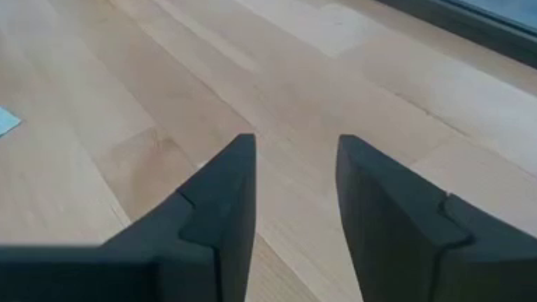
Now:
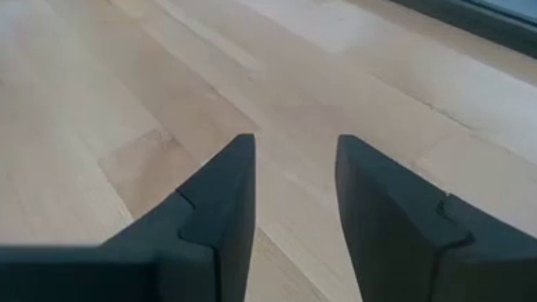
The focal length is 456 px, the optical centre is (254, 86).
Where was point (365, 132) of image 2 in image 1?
[364, 134]
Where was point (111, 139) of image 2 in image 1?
[107, 137]
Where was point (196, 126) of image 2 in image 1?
[193, 127]
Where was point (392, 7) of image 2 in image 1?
[390, 12]
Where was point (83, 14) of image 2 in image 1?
[81, 12]
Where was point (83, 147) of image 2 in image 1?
[78, 145]
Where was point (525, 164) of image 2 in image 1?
[519, 171]
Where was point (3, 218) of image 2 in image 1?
out of view
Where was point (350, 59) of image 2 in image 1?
[347, 63]
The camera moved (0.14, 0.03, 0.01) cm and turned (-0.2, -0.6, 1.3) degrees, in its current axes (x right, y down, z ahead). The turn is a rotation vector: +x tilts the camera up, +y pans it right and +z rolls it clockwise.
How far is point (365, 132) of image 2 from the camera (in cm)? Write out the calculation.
In image 1: (364, 134)
Lens distortion: small
With the camera's turn undone = (364, 134) rotated by (0.2, 0.6, -1.3) degrees = (370, 130)
Disparity in x = 370 − 365 = 5 px, too small to triangulate
Depth ≈ 28.5 cm
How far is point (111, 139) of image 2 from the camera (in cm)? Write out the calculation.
In image 1: (107, 137)
Lens distortion: small
With the camera's turn undone = (107, 137) rotated by (0.2, 0.6, -1.3) degrees = (113, 138)
Disparity in x = 113 − 111 = 2 px, too small to triangulate
Depth ≈ 29.8 cm
